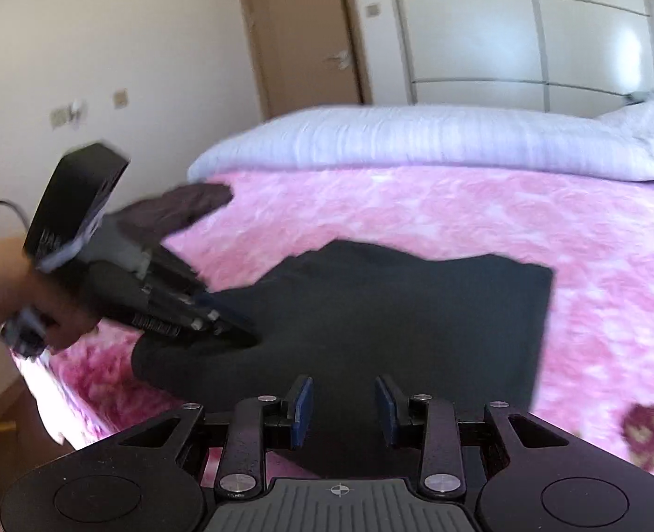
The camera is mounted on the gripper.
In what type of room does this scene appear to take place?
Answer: The scene appears to take place in a bedroom.
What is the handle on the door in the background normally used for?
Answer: It is normally used to open and close the door.
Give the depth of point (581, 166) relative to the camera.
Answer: approx. 0.642 m
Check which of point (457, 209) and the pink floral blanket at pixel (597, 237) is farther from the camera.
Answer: point (457, 209)
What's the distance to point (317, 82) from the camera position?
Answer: approx. 2.228 m
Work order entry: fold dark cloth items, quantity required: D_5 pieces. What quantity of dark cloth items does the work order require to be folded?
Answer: D_5 pieces
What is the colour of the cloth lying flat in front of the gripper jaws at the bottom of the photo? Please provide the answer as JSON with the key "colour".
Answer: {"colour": "black"}
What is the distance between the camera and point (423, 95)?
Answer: approx. 2.032 m
